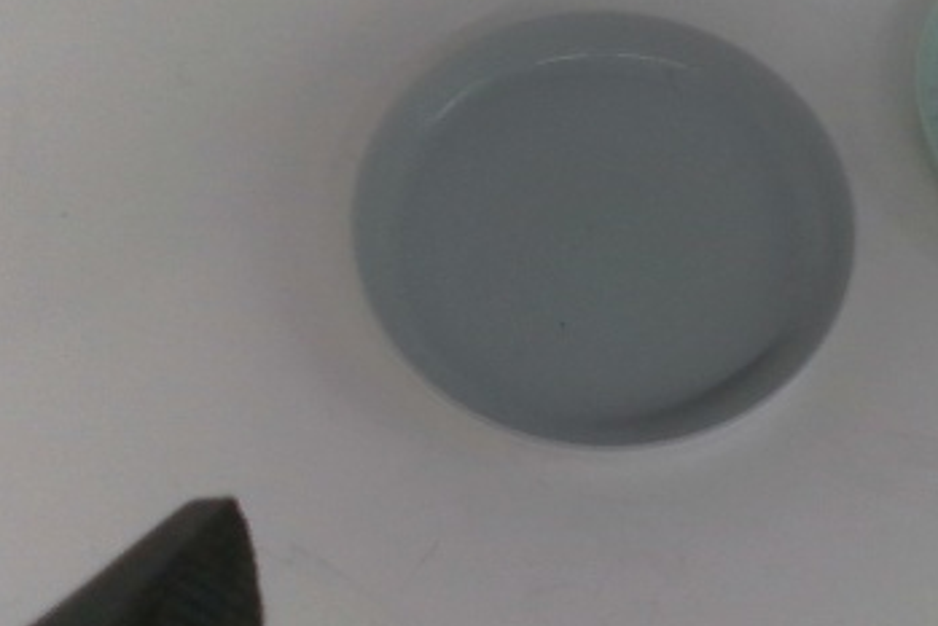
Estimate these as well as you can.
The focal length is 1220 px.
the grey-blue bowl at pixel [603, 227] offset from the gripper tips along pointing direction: 36.4 cm
